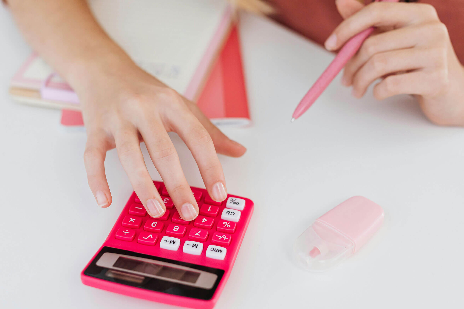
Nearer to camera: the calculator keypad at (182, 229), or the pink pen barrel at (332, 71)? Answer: calculator keypad
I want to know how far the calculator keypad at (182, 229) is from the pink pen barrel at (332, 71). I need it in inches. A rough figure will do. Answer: 7
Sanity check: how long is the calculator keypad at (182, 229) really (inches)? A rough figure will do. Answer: 3
